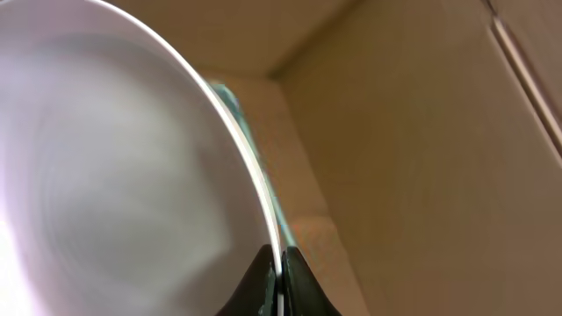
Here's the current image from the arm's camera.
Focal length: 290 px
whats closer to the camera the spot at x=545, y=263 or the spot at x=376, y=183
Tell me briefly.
The spot at x=545, y=263, by the look of it.

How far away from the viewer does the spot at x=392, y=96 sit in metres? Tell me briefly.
It's roughly 0.586m from the lens.

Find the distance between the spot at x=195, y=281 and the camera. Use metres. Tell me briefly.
0.108m from the camera.

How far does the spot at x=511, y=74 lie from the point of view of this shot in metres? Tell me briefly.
The camera is 0.452m from the spot at x=511, y=74.

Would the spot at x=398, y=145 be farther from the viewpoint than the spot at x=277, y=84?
No.

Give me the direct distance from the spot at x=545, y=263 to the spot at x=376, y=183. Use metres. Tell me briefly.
Estimated: 0.290m.

